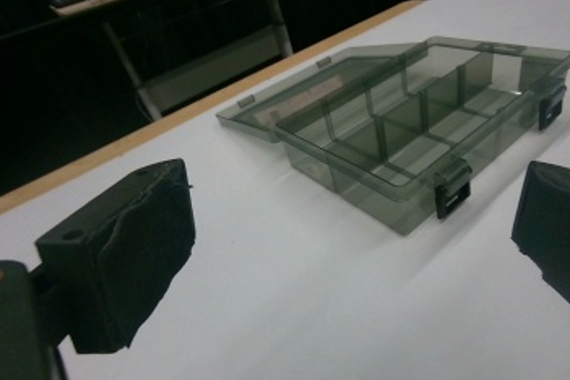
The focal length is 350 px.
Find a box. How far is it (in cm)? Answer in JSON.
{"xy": [427, 133], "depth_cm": 29.2}
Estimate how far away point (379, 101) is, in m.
0.334
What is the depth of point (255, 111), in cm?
38.8
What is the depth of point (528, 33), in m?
0.416
